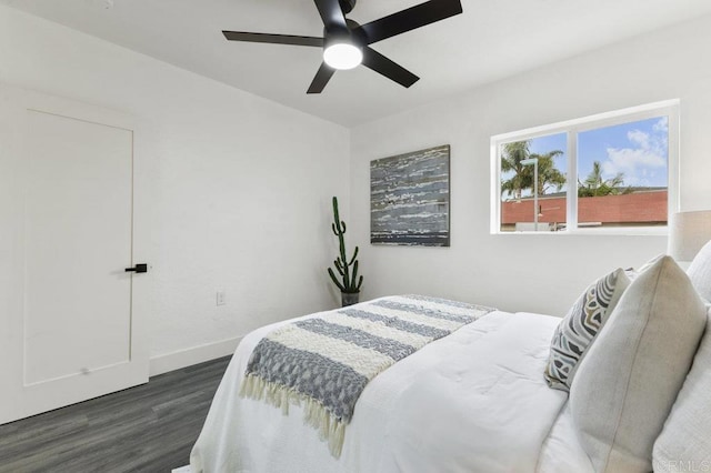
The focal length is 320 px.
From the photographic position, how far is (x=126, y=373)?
2334 millimetres

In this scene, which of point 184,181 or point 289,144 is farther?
point 289,144

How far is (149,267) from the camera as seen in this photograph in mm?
2510

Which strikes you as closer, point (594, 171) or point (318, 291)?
point (594, 171)

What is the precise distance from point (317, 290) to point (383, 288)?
0.80 m

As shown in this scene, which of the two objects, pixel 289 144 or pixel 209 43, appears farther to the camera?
pixel 289 144

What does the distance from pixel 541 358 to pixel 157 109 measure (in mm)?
3105

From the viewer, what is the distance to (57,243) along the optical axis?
2.09 m

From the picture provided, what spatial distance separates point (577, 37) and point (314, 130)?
2.55 m

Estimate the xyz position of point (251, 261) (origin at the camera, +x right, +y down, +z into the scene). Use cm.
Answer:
(-104, 25, 318)

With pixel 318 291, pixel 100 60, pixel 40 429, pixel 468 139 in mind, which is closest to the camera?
pixel 40 429

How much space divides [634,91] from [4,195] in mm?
4175

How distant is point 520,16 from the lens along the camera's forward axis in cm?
198

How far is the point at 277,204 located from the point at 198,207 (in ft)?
2.65

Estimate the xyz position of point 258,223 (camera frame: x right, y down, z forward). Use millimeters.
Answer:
(-995, -131, 3242)

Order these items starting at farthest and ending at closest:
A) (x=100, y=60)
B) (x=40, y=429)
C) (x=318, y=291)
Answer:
1. (x=318, y=291)
2. (x=100, y=60)
3. (x=40, y=429)

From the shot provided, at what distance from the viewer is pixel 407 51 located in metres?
2.38

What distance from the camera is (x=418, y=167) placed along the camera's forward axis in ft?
11.2

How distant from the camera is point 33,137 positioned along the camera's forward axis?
79.0 inches

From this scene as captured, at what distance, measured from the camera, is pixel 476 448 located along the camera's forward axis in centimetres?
79

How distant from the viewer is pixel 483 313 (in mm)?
1952

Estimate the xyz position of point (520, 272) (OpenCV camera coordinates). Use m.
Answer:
(1.42, 0.31, 2.73)

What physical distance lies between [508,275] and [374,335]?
1790 mm
